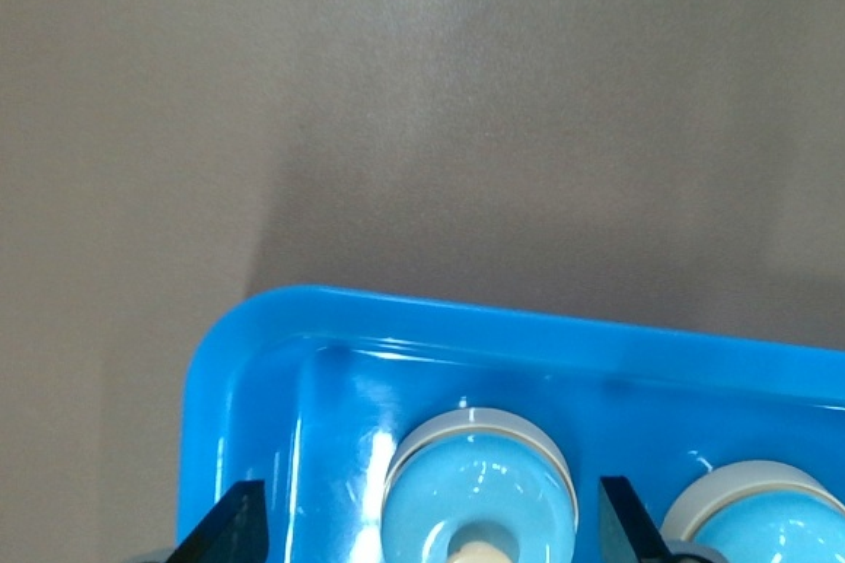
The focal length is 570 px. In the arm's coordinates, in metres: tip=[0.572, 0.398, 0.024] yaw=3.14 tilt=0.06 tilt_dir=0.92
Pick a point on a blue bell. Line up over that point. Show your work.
Blue bell: at (480, 528)
Going straight down, the gripper lands at: (432, 487)
Gap right in the image ≈ 0.014 m
Gap up in the image ≈ -0.003 m
Image right, in the arm's axes = (cos(yaw), sin(yaw)) = (cos(3.14), sin(3.14)) = (-1.000, 0.002)
Image up, in the arm's axes = (-sin(yaw), cos(yaw)) = (-0.002, -1.000)
Move = gap right × image right + gap up × image up = 0.014 × (-1.000, 0.002) + (-0.003) × (-0.002, -1.000) = (-0.014, 0.003) m
New position = tip + move = (0.572, 0.398) + (-0.014, 0.003) = (0.558, 0.401) m
Distance to move = √((-0.014)² + 0.003²) = 0.014 m
Lined up already (within 0.02 m)? 0.014 < 0.02, so yes
